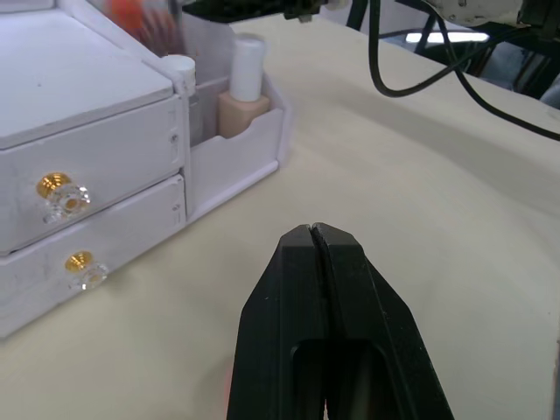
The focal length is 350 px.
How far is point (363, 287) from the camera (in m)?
0.066
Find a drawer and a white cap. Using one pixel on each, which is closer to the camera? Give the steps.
Drawer: at (115, 157), depth ≈ 17.4 cm
White cap: at (246, 82), depth ≈ 26.7 cm
Comparison: 17.4 < 26.7
Closer: drawer
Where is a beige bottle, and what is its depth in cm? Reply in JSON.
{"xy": [241, 104], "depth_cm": 27.5}
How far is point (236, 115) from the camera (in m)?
0.276
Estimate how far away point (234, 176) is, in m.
0.284
